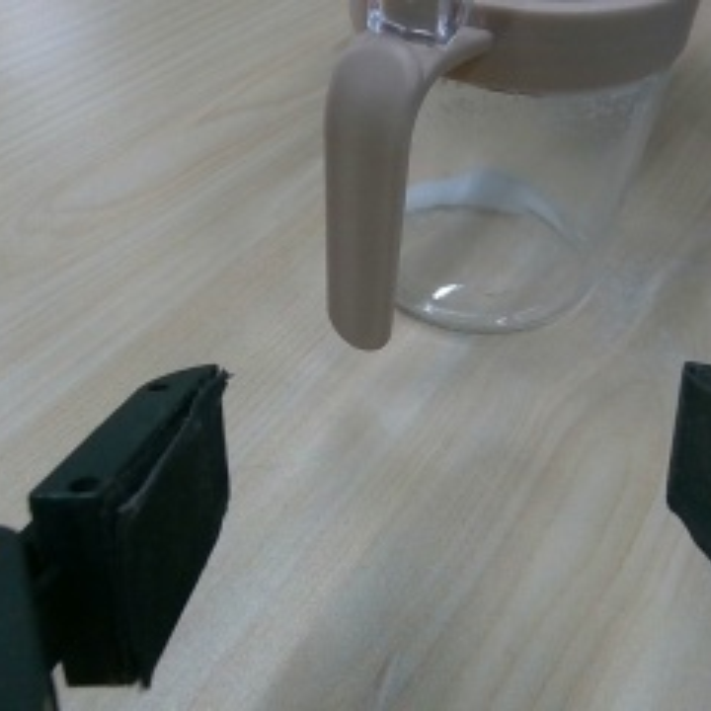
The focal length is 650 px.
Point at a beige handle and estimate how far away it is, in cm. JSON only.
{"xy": [389, 69], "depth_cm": 11.4}
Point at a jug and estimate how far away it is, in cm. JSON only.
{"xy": [475, 179], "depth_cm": 15.5}
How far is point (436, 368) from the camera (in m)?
0.183
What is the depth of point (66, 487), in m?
0.065
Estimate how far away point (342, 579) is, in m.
0.143
